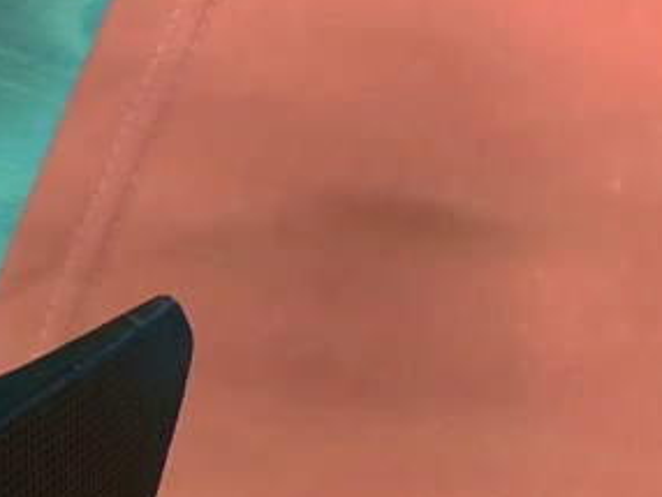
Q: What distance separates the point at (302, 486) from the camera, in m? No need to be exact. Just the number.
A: 0.21
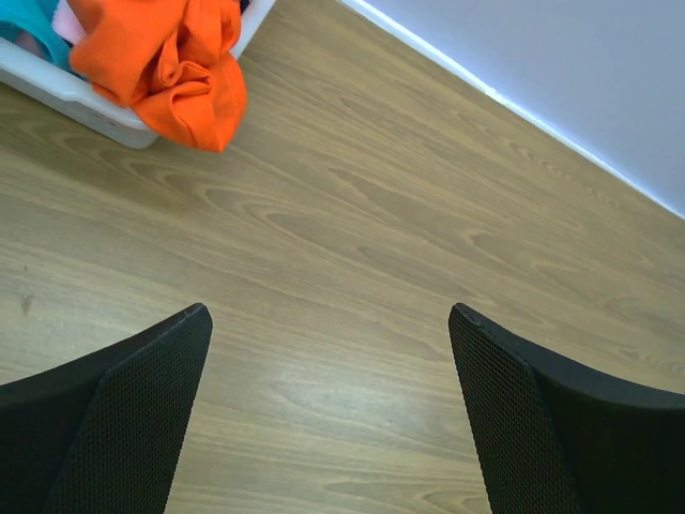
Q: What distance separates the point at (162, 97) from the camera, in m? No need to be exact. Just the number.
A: 0.24
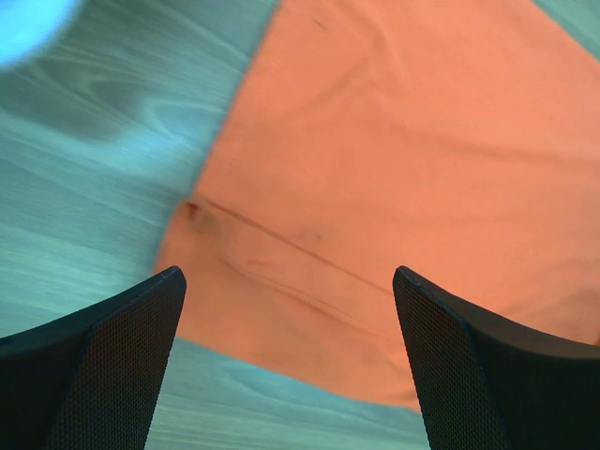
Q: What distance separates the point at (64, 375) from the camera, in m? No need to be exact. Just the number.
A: 0.08
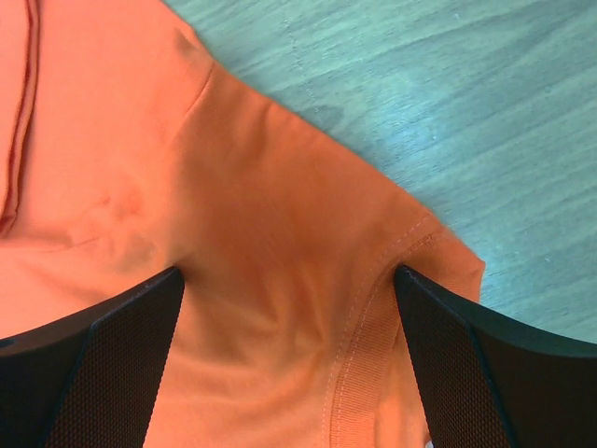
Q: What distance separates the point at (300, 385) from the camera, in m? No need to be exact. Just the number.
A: 0.17
